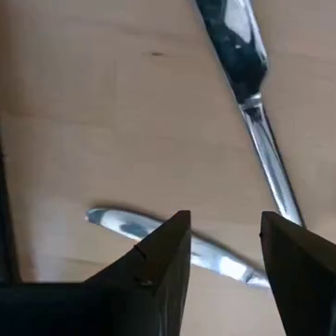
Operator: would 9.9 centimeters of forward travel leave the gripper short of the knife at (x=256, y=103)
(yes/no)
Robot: No
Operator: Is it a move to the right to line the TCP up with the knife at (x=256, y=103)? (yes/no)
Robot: Yes
